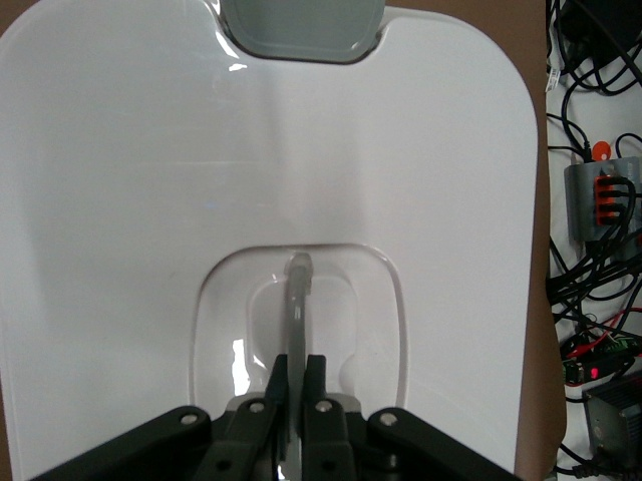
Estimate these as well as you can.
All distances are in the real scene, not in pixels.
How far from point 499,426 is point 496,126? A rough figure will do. 15 cm
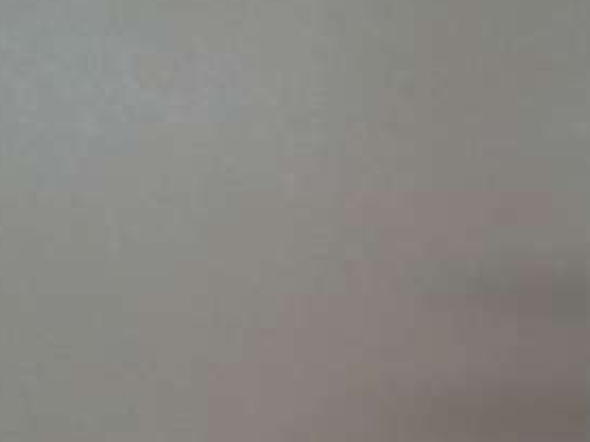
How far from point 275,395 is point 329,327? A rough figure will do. 7 cm
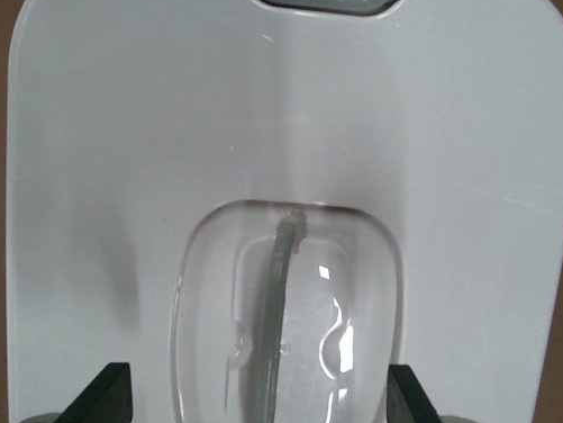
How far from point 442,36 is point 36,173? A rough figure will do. 17 cm
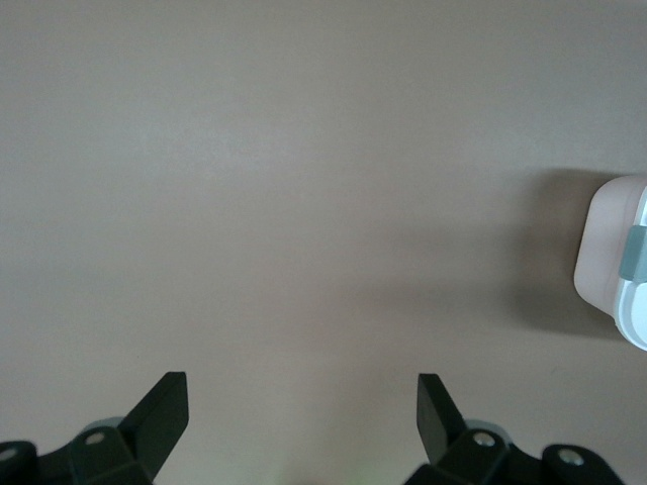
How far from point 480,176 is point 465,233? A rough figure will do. 9 cm
